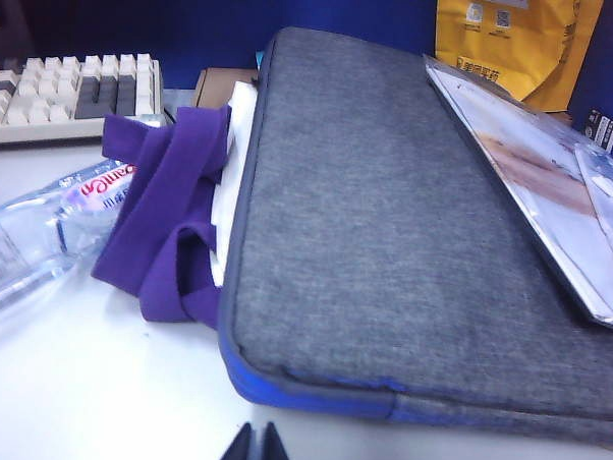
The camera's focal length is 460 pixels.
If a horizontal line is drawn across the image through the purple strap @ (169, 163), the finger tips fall below it.
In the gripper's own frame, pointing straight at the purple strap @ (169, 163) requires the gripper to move down.
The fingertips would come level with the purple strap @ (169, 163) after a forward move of 23 cm.
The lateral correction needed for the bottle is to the left.
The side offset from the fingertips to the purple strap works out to 8 cm to the left.
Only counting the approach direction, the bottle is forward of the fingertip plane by 19 cm.
